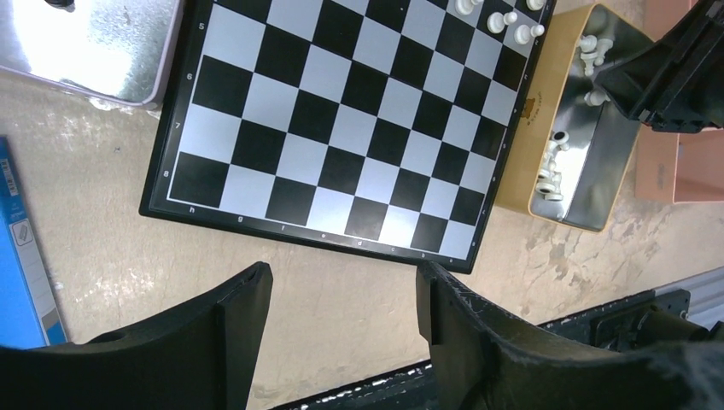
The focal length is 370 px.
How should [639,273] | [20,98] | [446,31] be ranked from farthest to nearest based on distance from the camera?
1. [639,273]
2. [446,31]
3. [20,98]

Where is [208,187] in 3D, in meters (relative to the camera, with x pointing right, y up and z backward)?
(-0.107, 0.014, -0.246)

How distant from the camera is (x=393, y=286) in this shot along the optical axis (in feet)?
1.114

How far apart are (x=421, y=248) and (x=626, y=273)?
0.340 metres

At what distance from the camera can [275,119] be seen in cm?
25.4

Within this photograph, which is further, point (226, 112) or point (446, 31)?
point (446, 31)

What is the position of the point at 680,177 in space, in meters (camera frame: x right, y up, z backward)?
(0.388, 0.039, -0.451)

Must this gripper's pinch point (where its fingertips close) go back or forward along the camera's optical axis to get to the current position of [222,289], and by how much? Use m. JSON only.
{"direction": "back", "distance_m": 0.039}

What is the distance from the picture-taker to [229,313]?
0.099m

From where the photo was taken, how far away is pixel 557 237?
0.414 meters

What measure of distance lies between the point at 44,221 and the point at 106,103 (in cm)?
8.3

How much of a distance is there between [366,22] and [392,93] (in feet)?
0.175

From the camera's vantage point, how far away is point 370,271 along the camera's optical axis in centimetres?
32.7

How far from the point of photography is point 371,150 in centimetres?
28.7

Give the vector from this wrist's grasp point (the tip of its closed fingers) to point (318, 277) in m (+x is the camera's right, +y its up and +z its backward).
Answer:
(-0.033, -0.033, -0.160)

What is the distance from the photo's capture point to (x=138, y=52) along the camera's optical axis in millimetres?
226

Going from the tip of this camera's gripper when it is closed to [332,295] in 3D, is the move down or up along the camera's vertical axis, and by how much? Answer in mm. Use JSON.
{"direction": "down", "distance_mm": 50}

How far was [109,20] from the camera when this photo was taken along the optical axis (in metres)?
0.218

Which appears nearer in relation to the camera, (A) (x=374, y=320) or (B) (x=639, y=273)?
(A) (x=374, y=320)

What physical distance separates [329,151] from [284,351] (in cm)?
17.3

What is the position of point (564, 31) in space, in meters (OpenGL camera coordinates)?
(0.172, 0.154, -0.316)

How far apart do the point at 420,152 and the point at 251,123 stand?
135 mm

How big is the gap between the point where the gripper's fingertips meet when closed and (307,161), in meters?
0.139

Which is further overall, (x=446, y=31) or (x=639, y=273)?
(x=639, y=273)

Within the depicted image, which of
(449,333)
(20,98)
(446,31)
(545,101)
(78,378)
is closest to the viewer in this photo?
(78,378)

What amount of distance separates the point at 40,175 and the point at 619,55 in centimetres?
50.5

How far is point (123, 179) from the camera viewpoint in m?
0.239
